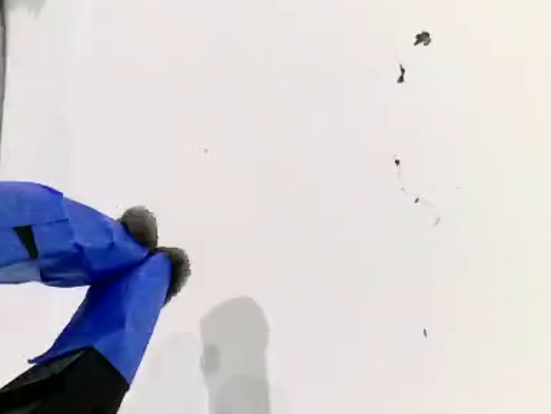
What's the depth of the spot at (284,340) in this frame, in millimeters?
139
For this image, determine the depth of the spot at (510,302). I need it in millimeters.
113
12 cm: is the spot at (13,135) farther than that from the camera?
Yes.
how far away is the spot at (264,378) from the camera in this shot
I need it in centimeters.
14.0
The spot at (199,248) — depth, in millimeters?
164
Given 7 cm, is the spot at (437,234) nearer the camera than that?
No.
